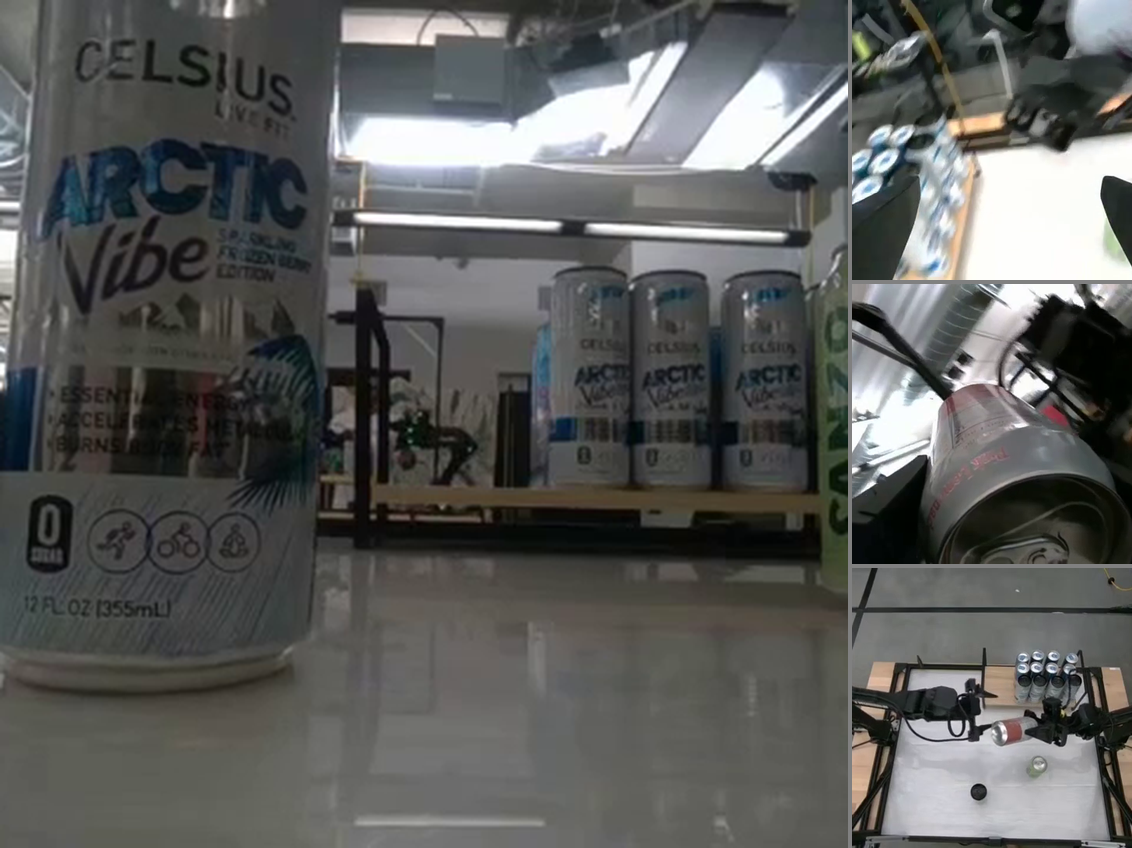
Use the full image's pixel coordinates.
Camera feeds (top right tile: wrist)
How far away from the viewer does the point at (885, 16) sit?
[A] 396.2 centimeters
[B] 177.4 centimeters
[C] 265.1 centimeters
C
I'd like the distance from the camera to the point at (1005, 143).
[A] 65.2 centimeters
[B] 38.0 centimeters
A
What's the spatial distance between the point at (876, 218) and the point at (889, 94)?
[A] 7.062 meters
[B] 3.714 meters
B
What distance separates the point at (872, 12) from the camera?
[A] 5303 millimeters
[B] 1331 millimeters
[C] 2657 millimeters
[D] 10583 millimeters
C
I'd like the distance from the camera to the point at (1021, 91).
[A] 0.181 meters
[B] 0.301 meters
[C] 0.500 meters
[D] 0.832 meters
A
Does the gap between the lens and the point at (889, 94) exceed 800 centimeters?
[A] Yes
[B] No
B
